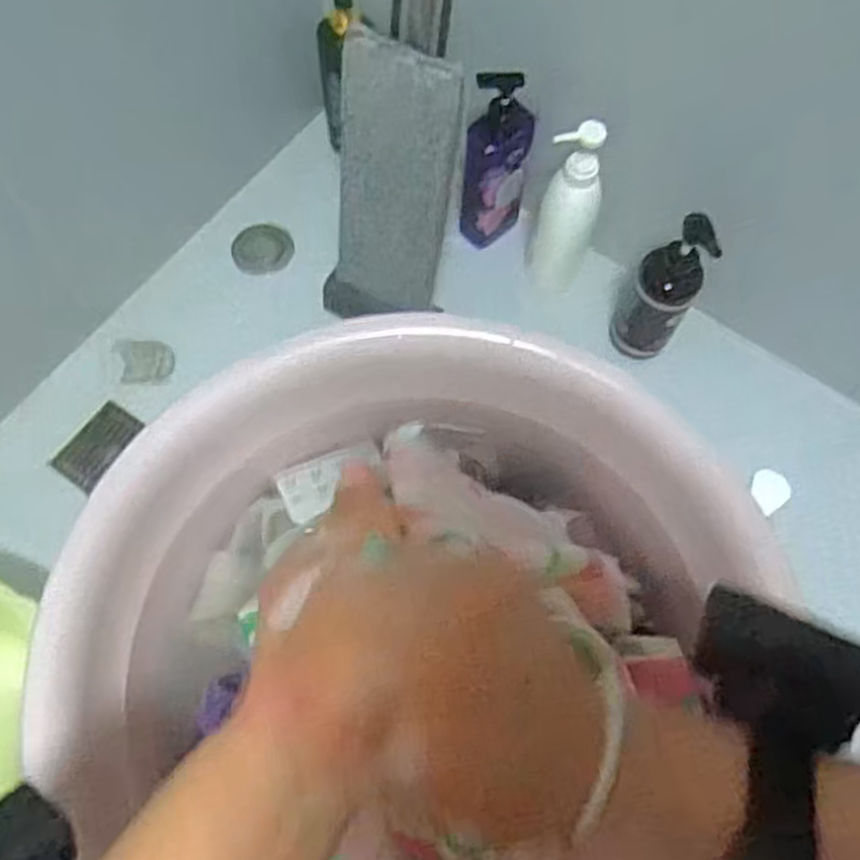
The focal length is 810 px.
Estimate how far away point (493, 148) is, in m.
0.895
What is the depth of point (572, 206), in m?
0.889
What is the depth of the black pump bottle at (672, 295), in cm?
88.7
